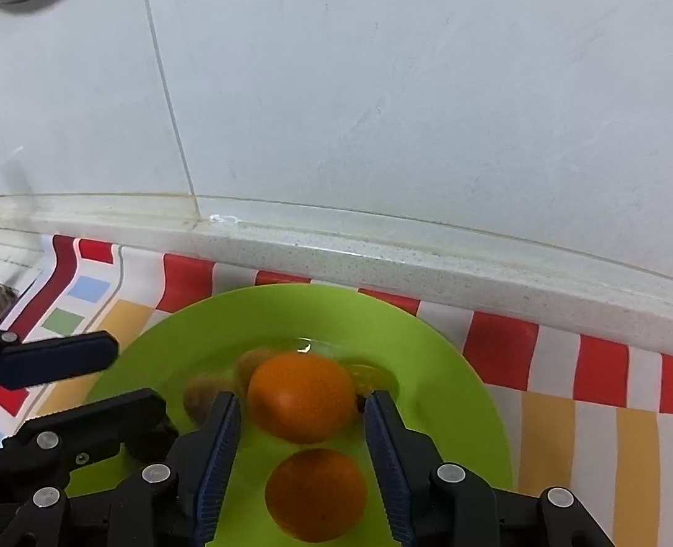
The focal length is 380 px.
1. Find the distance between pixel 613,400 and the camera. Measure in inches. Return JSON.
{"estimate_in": 7.1}
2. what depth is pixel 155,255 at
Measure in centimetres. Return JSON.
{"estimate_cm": 25.3}
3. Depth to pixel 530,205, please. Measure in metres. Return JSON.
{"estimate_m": 0.181}
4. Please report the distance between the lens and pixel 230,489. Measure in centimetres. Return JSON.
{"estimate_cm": 15.3}
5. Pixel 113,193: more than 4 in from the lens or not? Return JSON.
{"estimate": true}
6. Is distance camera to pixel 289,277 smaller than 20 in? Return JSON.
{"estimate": true}
